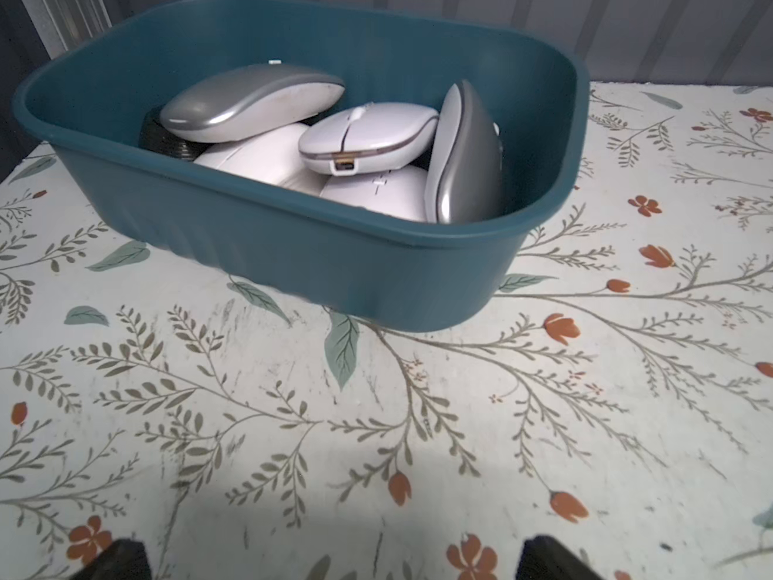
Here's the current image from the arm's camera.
The distance between the lens and the dark teal storage box is 14 cm.
Measured end to end, the small white mouse near (373, 138) is approximately 6 cm.
The camera's distance to the small white mouse near (373, 138) comes out to 17 cm.
